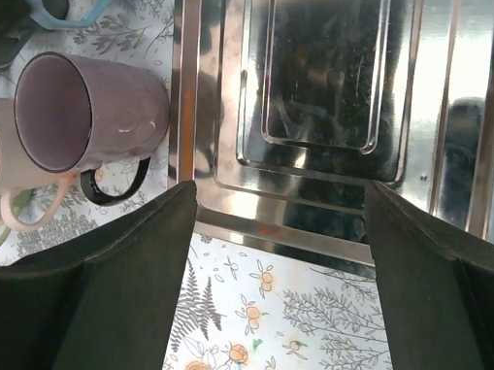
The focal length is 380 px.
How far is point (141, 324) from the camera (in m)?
0.093
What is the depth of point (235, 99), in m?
0.312
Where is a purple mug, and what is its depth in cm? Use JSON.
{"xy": [65, 117], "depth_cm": 32.5}
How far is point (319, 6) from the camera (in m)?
0.275
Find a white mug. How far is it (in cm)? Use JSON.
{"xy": [3, 170], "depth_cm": 31.3}
